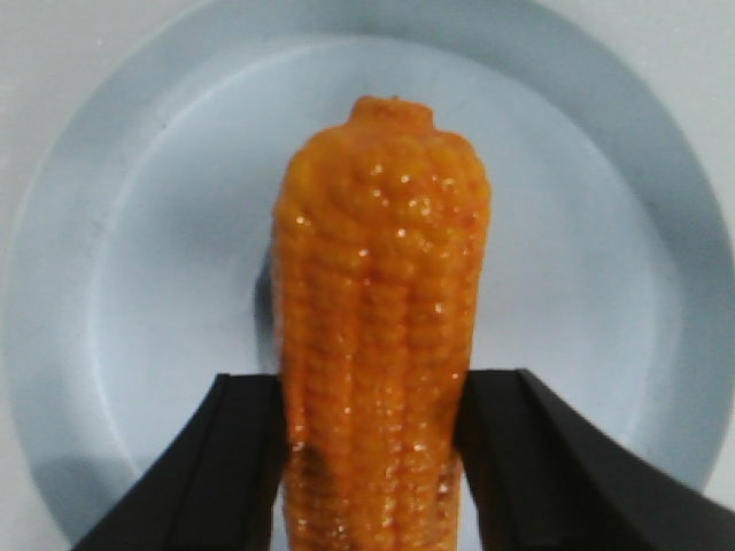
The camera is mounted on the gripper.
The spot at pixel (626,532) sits 7.0 centimeters from the camera.
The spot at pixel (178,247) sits 15.3 centimeters from the camera.
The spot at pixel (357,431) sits 10.6 centimeters from the camera.
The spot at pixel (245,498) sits 8.0 centimeters from the camera.
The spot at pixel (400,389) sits 10.5 centimeters from the camera.
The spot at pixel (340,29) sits 14.2 centimeters from the camera.
